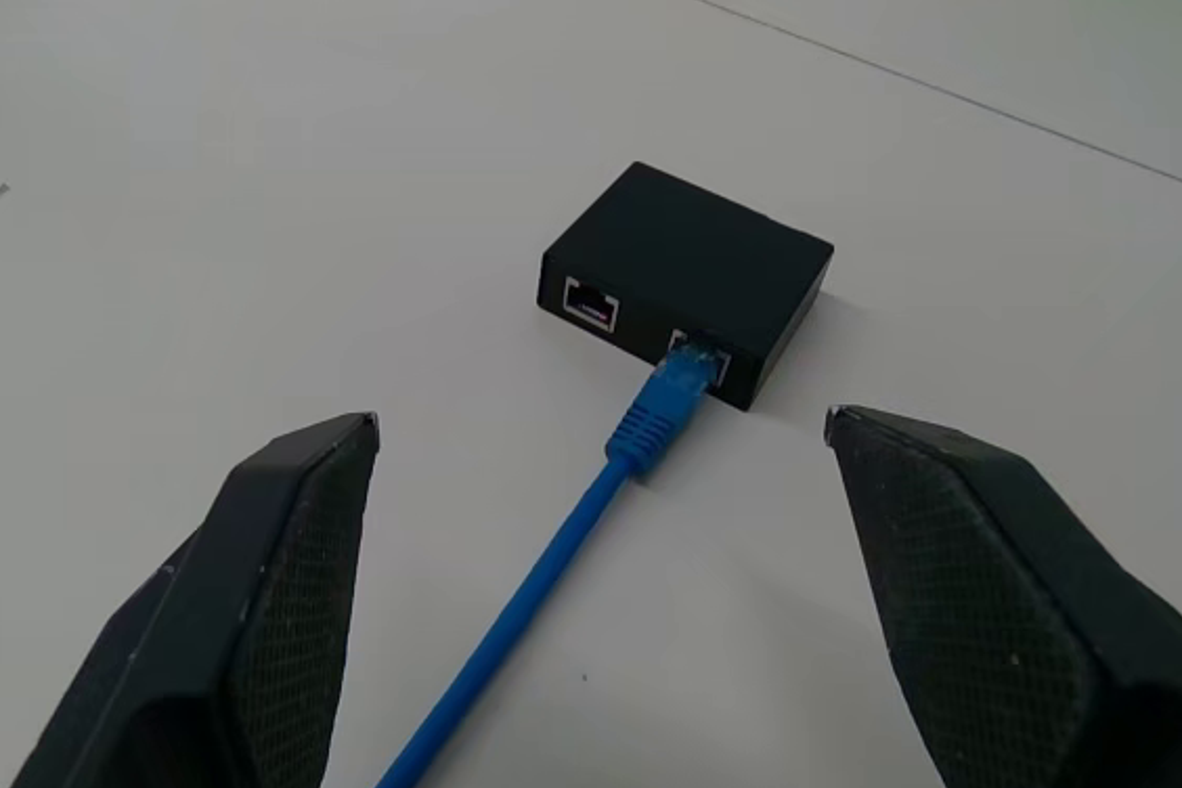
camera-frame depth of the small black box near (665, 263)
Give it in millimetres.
about 179 millimetres
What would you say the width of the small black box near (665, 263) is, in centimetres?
about 5.3 centimetres
